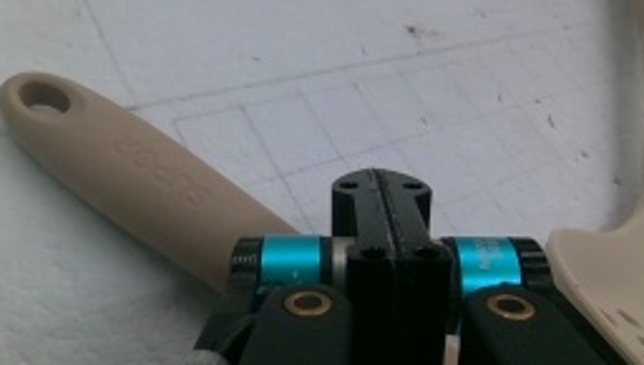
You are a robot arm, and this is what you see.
the spot at [335, 8] distance from viewpoint:
19.1 centimetres.
viewer distance to the spot at [368, 157]:
15.6 centimetres.
the spot at [358, 247] camera depth:
8.3 centimetres.
which nearer the spot at [635, 159] or the spot at [159, 283]:
The spot at [159, 283].
the spot at [197, 134] z distance from camera:
14.1 centimetres.
the spot at [484, 127] camera distance:
18.1 centimetres.
point-to-point distance the spot at [335, 8]–the spot at [197, 134]:
7.9 centimetres.
